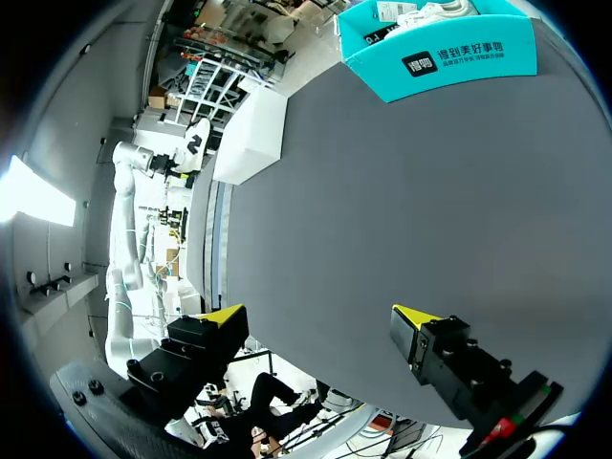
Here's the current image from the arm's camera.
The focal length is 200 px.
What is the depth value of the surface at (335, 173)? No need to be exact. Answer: ~47 centimeters
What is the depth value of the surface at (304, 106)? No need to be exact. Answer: ~60 centimeters
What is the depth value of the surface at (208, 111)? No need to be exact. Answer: ~361 centimeters
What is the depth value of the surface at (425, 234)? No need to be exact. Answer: ~31 centimeters
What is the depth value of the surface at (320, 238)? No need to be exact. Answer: ~49 centimeters
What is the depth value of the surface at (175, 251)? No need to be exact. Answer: ~357 centimeters
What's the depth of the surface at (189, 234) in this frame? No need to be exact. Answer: ~212 centimeters
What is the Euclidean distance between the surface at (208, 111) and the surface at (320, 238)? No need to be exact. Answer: ~507 centimeters
